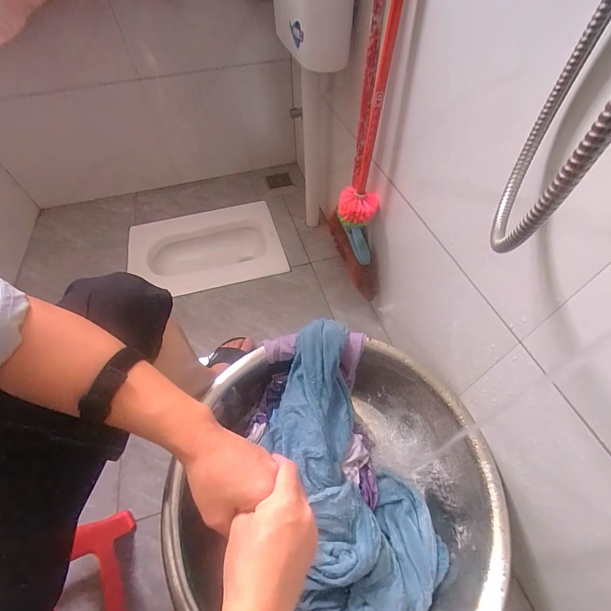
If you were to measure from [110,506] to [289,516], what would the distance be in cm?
61.6

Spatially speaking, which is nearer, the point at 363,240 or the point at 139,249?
the point at 363,240

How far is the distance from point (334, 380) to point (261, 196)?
947mm

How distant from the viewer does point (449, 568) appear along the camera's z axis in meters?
0.53

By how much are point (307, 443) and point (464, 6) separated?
689 millimetres

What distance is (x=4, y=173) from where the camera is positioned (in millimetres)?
1107

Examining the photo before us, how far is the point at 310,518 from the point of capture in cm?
29.1

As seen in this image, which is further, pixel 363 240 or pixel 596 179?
pixel 363 240

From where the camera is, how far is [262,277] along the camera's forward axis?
3.478 feet

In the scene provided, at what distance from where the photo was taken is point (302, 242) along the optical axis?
1.14 m

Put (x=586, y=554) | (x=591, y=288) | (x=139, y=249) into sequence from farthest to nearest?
(x=139, y=249), (x=586, y=554), (x=591, y=288)

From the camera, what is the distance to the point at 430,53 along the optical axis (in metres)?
0.47

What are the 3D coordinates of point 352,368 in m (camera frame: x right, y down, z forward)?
(0.109, 0.144, 0.702)

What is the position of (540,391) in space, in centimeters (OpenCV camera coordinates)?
(32.1, 11.7, 41.7)

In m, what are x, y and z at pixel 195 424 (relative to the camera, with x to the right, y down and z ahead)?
(-0.113, 0.122, 0.314)

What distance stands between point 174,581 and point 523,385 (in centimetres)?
60.1

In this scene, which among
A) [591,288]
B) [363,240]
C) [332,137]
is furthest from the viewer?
[332,137]

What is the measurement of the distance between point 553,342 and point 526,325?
0.130ft

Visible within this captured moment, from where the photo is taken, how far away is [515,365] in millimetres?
452

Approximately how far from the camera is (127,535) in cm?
62.5

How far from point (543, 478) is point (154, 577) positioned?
714 millimetres

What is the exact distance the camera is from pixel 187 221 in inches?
48.86

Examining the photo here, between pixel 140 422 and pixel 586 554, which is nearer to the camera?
pixel 140 422
